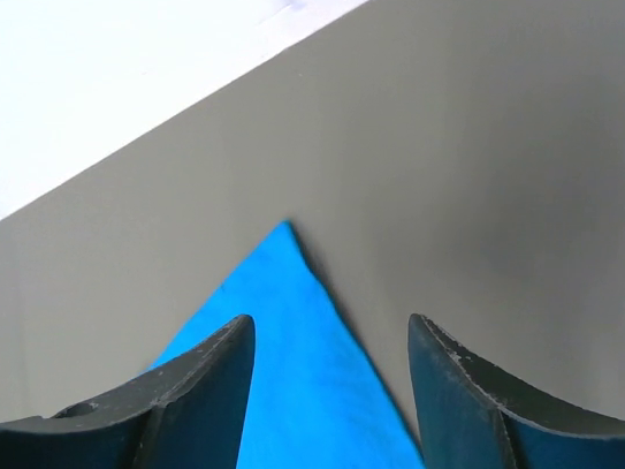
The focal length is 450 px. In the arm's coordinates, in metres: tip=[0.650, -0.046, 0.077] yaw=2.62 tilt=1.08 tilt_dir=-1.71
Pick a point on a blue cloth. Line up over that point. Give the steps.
Blue cloth: at (330, 463)
Going straight down, the gripper lands at: (394, 320)
Gap right in the picture ≈ -0.033 m
Gap up in the picture ≈ -0.065 m
Picture right, in the arm's axes = (cos(yaw), sin(yaw)) = (cos(2.62), sin(2.62)) = (-0.867, 0.498)
Picture up, in the arm's axes = (-sin(yaw), cos(yaw)) = (-0.498, -0.867)
Move = gap right * picture right + gap up * picture up = -0.033 * (-0.867, 0.498) + (-0.065) * (-0.498, -0.867) = (0.061, 0.040) m
Target = tip + move = (0.650, -0.046) + (0.061, 0.040) = (0.711, -0.006) m
Length of the move = sqrt(0.061^2 + 0.040^2) = 0.073 m
Lined up already (within 0.02 m)? 0.073 >= 0.02, so no
